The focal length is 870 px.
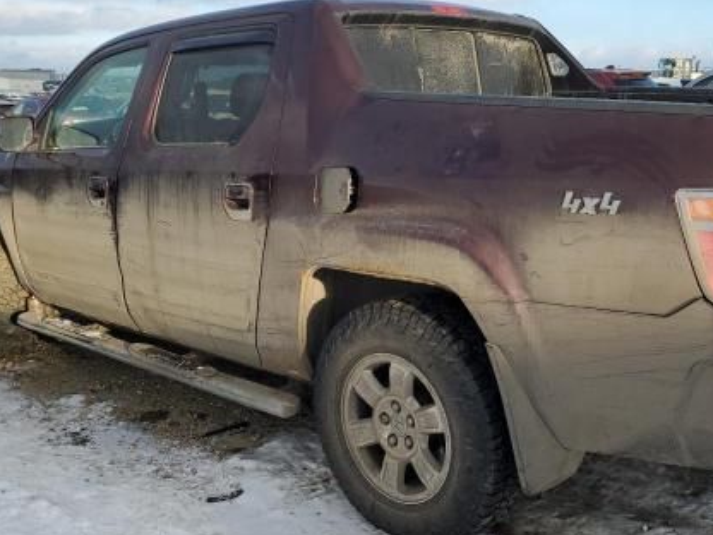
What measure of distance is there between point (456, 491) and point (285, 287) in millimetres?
1009

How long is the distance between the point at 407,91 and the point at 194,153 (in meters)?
1.03

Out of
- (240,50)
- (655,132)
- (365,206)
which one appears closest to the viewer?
(655,132)

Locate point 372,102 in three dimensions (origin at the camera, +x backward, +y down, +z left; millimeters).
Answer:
(-3042, -578, -58)

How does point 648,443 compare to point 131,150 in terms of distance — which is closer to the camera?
point 648,443

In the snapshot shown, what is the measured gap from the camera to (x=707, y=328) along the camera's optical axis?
2311 millimetres

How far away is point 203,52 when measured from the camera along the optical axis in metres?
3.87

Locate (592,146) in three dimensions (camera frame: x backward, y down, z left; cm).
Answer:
(-243, -34, -67)

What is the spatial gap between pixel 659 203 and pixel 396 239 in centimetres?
90

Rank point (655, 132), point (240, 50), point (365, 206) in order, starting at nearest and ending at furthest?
point (655, 132) → point (365, 206) → point (240, 50)

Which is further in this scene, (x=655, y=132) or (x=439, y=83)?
(x=439, y=83)

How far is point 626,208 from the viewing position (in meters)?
2.37

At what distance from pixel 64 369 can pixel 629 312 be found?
384 cm

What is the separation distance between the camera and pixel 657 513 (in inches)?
128

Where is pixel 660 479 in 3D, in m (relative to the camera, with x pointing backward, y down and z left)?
(-3.52, 0.87, -1.25)

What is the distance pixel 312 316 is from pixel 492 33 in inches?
64.2

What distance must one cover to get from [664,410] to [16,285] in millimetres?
4158

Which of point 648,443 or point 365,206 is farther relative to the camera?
point 365,206

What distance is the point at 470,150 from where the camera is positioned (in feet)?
8.87

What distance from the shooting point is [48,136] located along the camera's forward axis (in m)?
4.87

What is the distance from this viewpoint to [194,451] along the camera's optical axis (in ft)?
13.1

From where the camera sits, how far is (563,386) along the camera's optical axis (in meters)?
2.60

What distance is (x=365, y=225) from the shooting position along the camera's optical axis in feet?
9.84
